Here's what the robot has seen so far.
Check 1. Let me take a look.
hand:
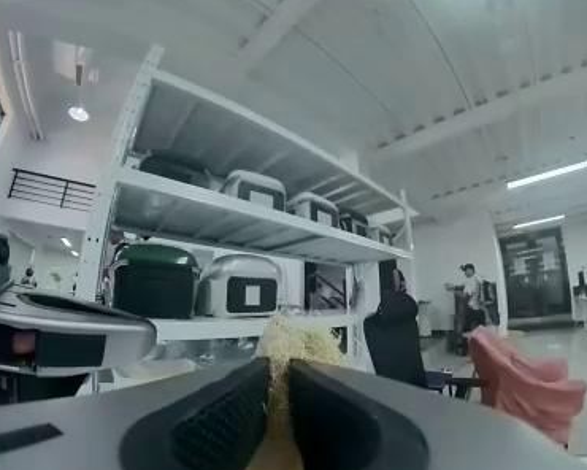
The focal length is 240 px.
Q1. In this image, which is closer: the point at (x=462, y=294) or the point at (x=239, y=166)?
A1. point at (x=239, y=166)

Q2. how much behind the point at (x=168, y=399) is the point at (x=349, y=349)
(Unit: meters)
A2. 1.94

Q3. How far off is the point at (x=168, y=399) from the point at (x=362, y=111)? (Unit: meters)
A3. 2.64

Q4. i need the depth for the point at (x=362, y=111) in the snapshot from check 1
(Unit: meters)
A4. 2.24

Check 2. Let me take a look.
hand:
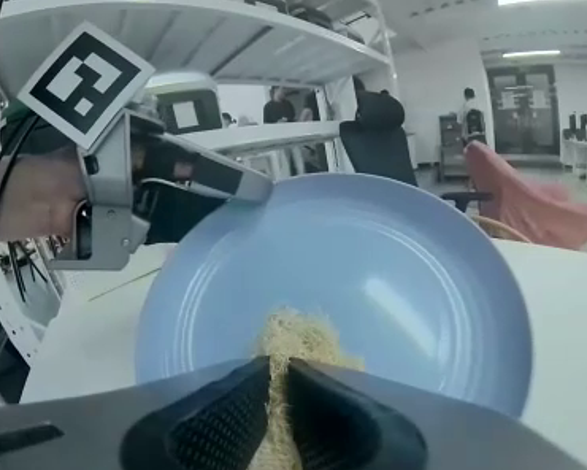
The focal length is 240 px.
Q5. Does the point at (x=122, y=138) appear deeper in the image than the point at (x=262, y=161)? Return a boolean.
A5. false

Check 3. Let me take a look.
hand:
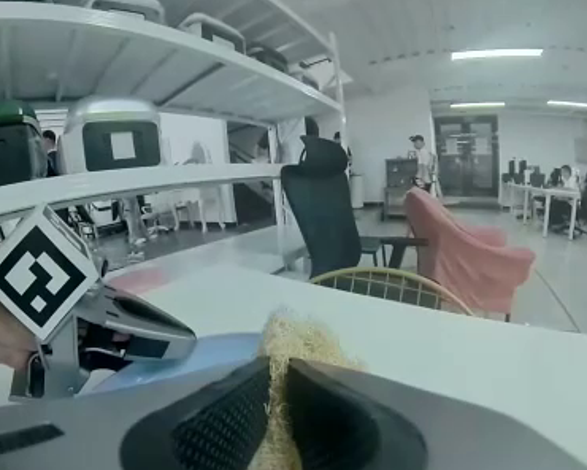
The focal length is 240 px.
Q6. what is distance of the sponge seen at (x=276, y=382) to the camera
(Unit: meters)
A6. 0.10

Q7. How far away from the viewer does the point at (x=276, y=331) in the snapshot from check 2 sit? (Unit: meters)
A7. 0.12

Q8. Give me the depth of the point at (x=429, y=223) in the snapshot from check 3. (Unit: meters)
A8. 1.13

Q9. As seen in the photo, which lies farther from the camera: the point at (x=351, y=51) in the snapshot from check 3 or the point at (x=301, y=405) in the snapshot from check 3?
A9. point at (x=351, y=51) in the snapshot from check 3

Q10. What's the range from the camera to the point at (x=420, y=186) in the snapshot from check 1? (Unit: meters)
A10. 3.68

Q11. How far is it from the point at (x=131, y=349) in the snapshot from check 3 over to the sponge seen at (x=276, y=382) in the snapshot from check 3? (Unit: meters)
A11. 0.15

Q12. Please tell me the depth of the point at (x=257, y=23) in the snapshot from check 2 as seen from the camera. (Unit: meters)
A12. 0.68

